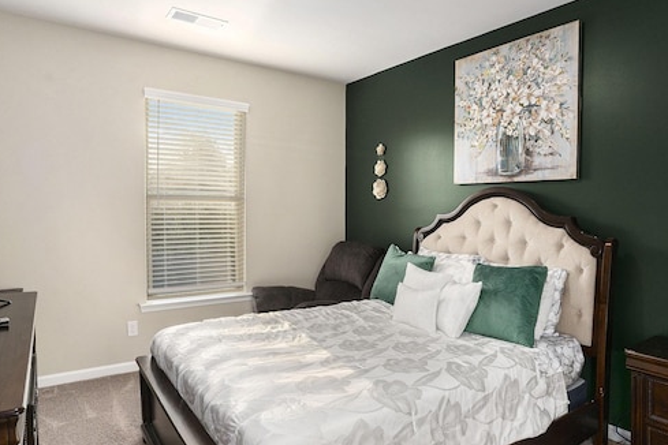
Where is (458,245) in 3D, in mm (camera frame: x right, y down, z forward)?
(975, 174, 3394)

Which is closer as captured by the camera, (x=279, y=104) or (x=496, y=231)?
(x=496, y=231)

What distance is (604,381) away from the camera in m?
2.50

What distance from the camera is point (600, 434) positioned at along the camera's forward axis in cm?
249

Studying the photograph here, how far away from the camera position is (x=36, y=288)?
3439 millimetres

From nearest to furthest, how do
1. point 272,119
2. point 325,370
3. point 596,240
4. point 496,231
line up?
1. point 325,370
2. point 596,240
3. point 496,231
4. point 272,119

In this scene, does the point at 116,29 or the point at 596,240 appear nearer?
the point at 596,240

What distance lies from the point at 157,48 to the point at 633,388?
13.5ft

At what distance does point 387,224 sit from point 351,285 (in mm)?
704

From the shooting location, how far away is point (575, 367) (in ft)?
8.02

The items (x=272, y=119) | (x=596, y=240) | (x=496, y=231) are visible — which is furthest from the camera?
(x=272, y=119)

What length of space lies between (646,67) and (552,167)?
78 centimetres

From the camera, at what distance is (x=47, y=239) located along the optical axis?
137 inches

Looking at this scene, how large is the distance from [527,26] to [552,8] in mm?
195

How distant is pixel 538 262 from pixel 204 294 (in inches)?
114

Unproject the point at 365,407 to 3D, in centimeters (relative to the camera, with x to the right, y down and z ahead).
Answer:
(12, 69, 167)

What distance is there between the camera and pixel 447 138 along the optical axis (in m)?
3.70

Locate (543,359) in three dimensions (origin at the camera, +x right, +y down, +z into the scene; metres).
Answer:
(1.09, 0.72, 2.26)

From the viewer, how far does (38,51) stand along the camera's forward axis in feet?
11.1

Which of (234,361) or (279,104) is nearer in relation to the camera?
(234,361)

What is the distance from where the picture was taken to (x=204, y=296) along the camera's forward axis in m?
4.12

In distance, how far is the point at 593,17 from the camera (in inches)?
105

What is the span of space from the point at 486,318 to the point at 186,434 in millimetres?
1637
